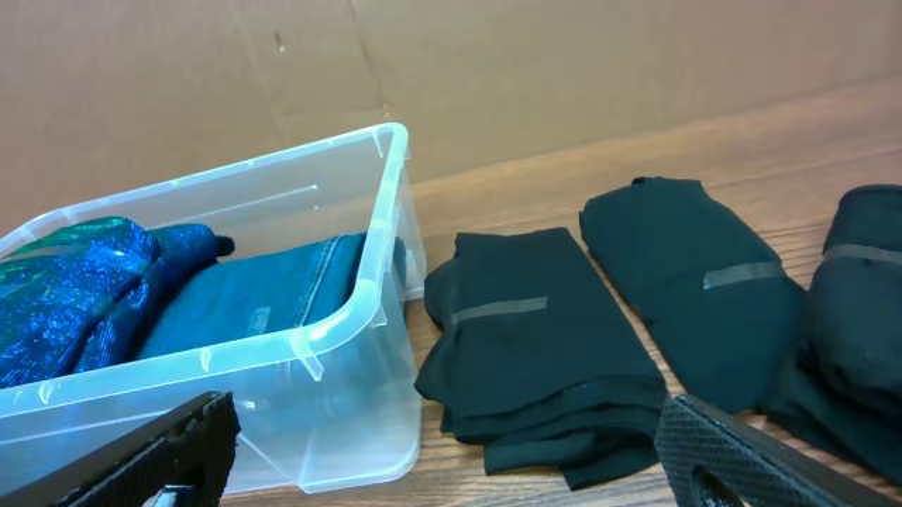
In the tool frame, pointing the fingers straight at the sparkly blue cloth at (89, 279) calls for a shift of 0.253 metres left and 0.079 metres down.
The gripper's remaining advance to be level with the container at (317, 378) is 0.091 metres.
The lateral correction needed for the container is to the left.
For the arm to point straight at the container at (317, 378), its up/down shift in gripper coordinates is 0.066 metres down.
